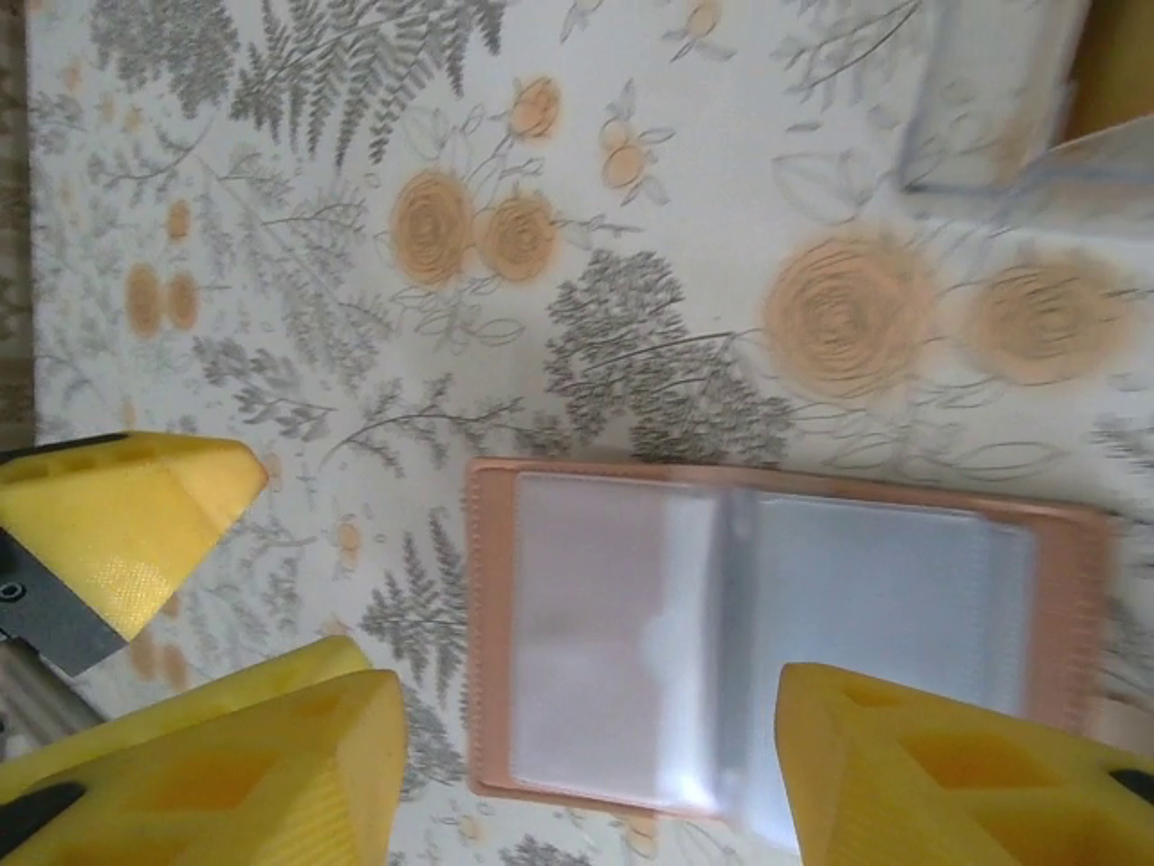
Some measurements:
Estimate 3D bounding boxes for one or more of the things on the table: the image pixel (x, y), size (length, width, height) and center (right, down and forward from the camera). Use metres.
- brown leather card holder: [1071, 542], [0.165, 0.109, 0.026], [0.040, 0.063, 0.186] m

